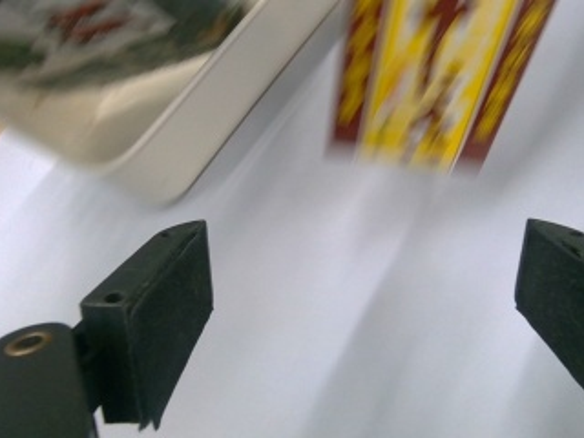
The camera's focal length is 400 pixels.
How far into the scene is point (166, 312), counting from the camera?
7.8 centimetres.

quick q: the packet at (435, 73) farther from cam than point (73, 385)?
Yep.

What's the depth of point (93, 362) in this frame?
6.5 centimetres.

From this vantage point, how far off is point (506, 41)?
11.6 centimetres.

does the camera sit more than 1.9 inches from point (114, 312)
Yep.

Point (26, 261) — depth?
25.6 centimetres.

